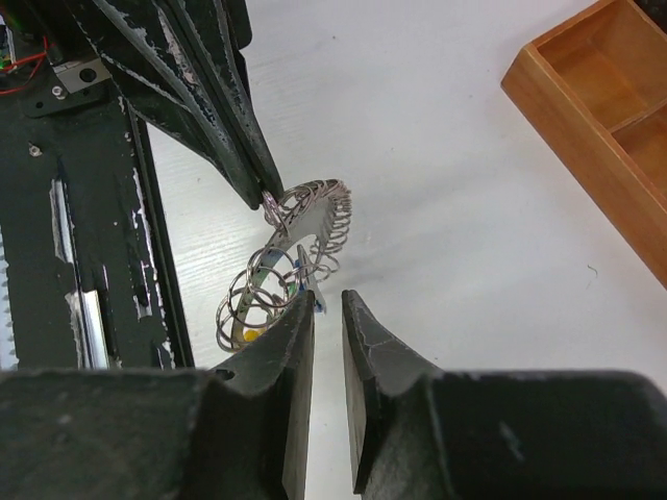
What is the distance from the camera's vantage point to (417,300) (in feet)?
0.994

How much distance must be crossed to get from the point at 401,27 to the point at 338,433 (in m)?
0.334

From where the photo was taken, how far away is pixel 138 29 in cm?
11.2

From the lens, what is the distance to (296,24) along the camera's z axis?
1.164 feet

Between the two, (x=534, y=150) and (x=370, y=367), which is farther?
(x=534, y=150)

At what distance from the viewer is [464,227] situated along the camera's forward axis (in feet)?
1.027

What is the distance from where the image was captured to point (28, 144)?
0.332 meters

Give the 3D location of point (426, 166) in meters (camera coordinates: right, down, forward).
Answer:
(0.074, -0.068, 0.324)

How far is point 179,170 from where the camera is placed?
1.083 ft

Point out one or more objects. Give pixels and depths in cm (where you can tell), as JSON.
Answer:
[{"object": "keyring", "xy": [293, 244]}, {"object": "table", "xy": [458, 209], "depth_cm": 31.6}, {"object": "blue key", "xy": [321, 305]}]

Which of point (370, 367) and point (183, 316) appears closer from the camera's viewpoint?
point (370, 367)

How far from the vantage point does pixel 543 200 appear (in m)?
0.316

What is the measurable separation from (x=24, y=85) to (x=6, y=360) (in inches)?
8.87

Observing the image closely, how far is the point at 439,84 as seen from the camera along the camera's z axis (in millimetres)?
339

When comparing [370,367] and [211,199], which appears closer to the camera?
[370,367]

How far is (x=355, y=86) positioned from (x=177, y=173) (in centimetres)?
16.4

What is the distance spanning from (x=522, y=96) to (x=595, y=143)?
6.9 cm

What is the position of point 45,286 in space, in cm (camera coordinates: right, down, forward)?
(-22.1, 2.7, 30.9)
